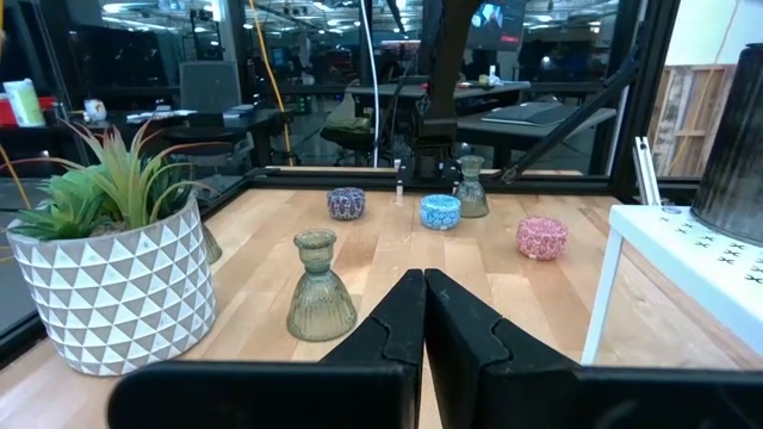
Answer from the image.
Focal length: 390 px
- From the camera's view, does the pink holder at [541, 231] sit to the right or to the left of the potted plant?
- Right
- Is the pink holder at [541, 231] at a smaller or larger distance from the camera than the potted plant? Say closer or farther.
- Farther
